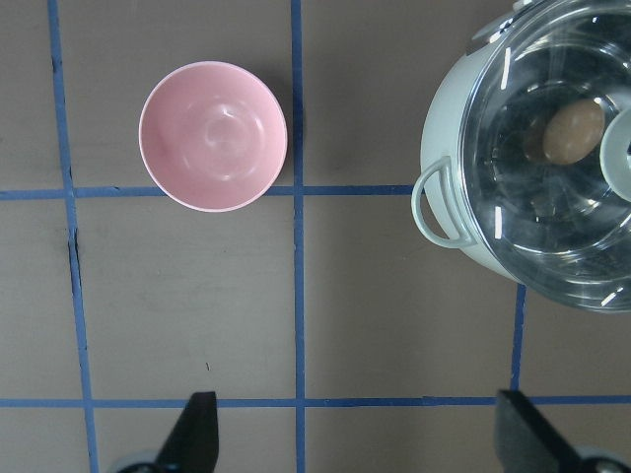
Prompt: The egg — how far ahead of the fingertips along the approach axis?
[1] 24.5 centimeters [2] 11.8 centimeters [3] 17.0 centimeters [4] 35.4 centimeters
Response: 1

Prompt: The egg is on the left or the right of the end effector?
[1] right [2] left
Response: 1

Prompt: Does the TCP fall short of the pot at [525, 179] after 40 centimeters along its heading?
[1] Yes [2] No
Response: 2

Prompt: Left of the end effector or right of it, where's the pink bowl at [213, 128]?
[1] right [2] left
Response: 2

Prompt: For alignment with the pot, would you move the gripper left or right?
[1] right [2] left
Response: 1

Prompt: What vertical correction in the tool frame aligns the tool tip with the pink bowl?
[1] 13.5 centimeters up [2] 13.5 centimeters down
Response: 1

Prompt: How far ahead of the fingertips, in the direction they point, is the pink bowl?
[1] 9.6 centimeters [2] 17.3 centimeters [3] 31.2 centimeters [4] 5.3 centimeters
Response: 3

